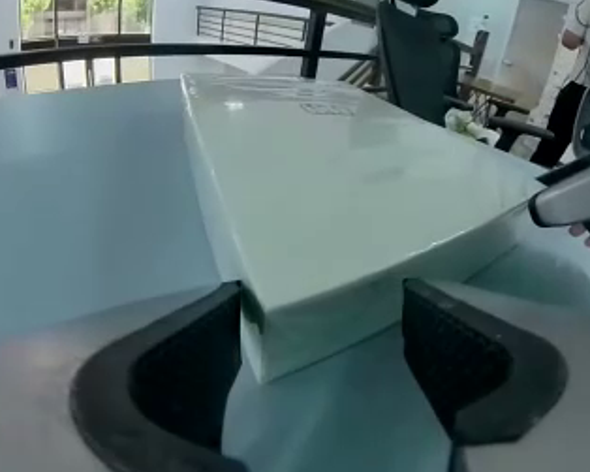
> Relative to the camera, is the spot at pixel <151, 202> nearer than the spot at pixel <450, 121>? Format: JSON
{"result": true}
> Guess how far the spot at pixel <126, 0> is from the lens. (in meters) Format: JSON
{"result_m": 4.85}
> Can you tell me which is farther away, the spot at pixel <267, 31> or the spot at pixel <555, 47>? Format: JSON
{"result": "spot at pixel <267, 31>"}
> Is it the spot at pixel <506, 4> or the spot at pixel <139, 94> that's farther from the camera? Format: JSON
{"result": "spot at pixel <506, 4>"}
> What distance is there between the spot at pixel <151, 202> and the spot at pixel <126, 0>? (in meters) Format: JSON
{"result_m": 8.21}
